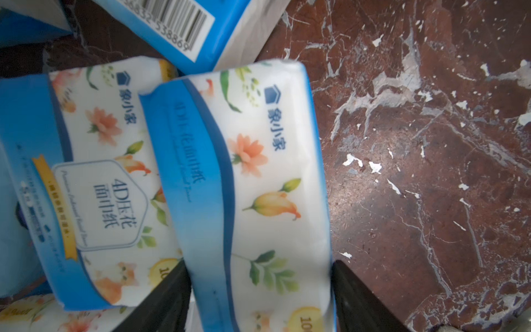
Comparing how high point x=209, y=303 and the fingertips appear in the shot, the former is lower.
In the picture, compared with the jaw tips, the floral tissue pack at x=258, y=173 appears higher.
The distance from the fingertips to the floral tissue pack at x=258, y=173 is 5.2 cm.
